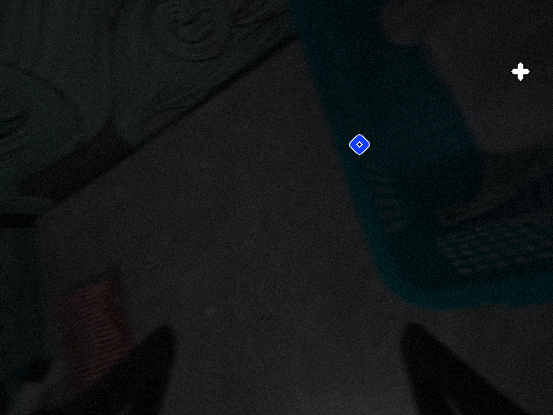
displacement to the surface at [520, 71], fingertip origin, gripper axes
0.197m to the right; 0.093m up; 0.156m forward
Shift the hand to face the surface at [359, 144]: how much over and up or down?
0.064m to the right; 0.041m up
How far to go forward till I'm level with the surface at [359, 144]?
Roughly 0.136m
